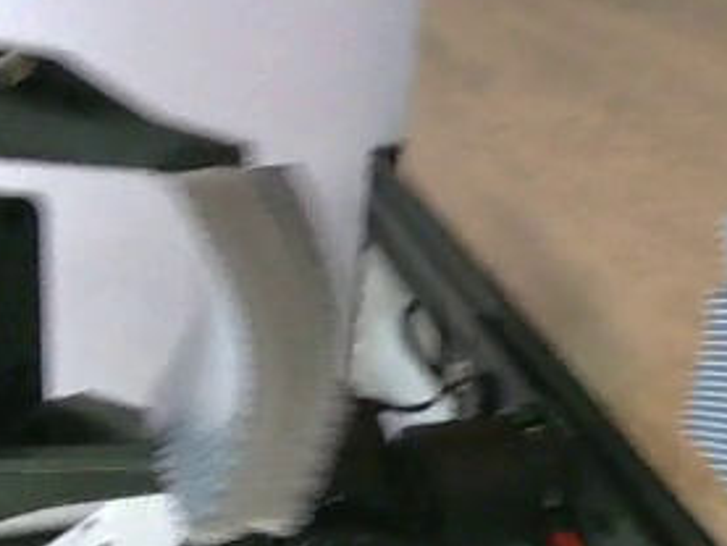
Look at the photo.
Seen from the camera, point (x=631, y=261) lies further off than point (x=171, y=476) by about 19 cm.
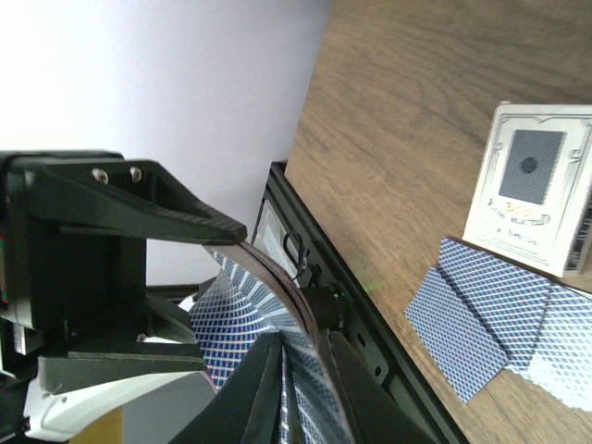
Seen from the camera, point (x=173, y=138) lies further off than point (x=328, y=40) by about 9 cm.
